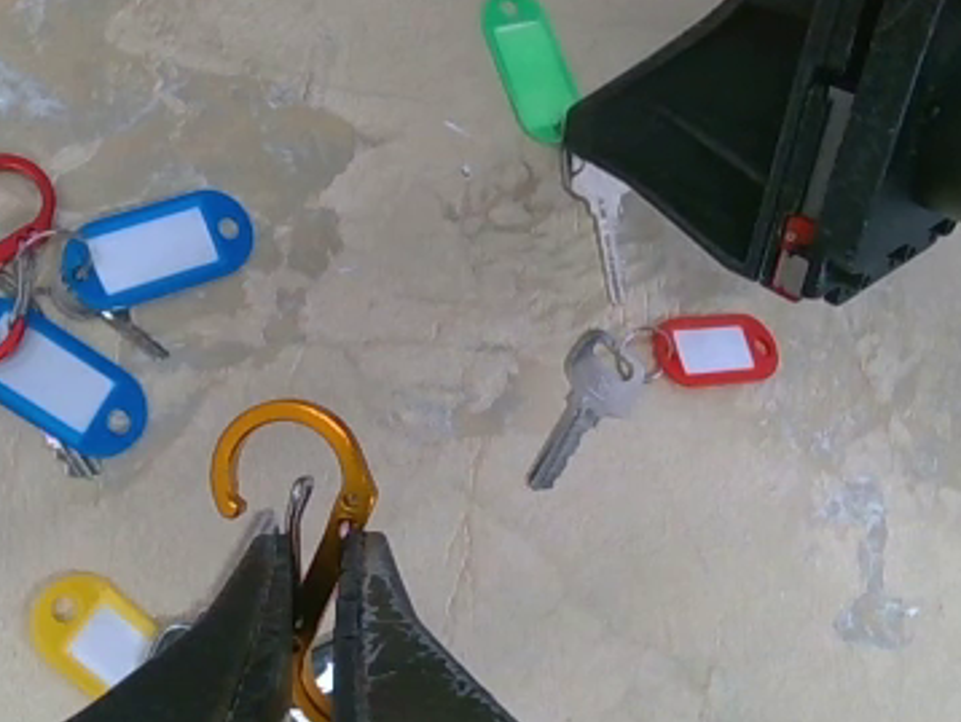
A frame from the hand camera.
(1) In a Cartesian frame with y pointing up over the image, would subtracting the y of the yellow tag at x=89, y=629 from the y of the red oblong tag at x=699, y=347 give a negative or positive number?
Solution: Positive
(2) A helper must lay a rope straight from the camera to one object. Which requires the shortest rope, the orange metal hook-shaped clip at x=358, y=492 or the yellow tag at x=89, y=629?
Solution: The orange metal hook-shaped clip
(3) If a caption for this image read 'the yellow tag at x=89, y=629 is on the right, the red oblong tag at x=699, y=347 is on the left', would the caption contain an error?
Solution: Yes
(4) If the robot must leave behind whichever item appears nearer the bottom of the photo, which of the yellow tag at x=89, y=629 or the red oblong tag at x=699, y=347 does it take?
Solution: The red oblong tag
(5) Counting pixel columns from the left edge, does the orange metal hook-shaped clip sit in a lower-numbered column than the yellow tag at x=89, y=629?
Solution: No
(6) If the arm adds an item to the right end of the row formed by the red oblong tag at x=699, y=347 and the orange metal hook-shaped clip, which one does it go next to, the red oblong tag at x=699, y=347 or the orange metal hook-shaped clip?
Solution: The red oblong tag
